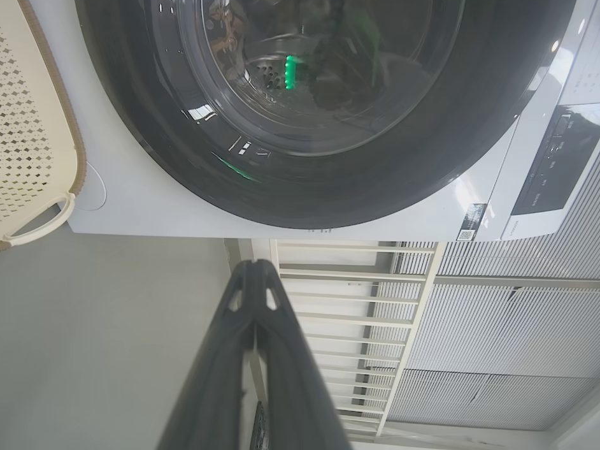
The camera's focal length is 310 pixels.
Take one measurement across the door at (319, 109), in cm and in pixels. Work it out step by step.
True span ≈ 41.8 cm
Edge pixels: (116, 109), (519, 109)
Span in pixels = 519 − 116 = 403 px
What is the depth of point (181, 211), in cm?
47.7
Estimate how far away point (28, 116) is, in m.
0.394
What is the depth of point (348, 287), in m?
1.716
